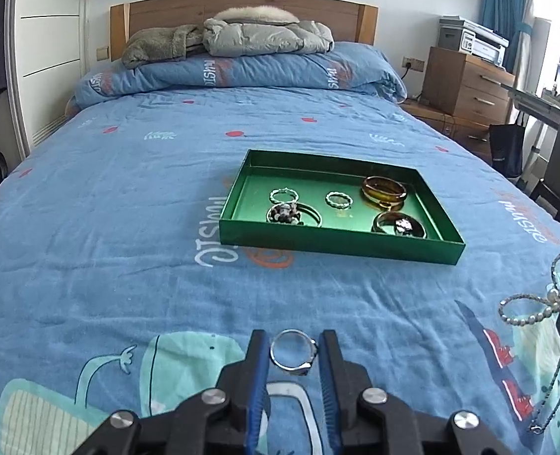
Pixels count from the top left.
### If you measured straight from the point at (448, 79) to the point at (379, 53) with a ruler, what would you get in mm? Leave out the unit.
520

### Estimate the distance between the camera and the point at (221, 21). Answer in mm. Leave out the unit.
1168

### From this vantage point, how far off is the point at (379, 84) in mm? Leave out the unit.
1334

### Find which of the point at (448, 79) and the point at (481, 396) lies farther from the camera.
point at (448, 79)

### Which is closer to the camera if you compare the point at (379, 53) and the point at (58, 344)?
point at (58, 344)

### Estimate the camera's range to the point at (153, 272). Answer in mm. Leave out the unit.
310

